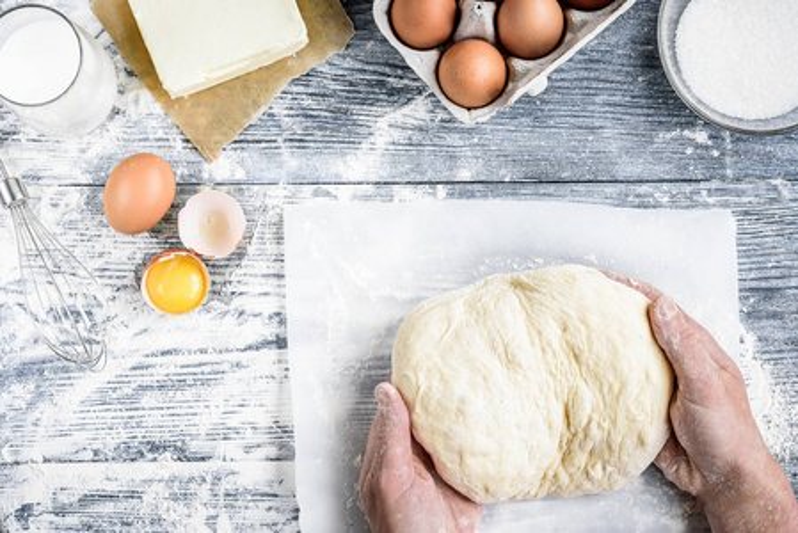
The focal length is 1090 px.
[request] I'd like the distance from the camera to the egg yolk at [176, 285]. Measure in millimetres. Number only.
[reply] 784
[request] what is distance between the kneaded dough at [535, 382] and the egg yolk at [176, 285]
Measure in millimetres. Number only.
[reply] 265
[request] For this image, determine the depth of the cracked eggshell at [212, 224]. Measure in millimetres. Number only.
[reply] 803
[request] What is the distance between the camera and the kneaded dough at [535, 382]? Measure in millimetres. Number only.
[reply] 733
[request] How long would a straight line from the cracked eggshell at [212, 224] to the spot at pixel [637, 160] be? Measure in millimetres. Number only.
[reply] 321
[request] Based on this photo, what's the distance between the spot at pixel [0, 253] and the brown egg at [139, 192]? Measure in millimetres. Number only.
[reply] 134
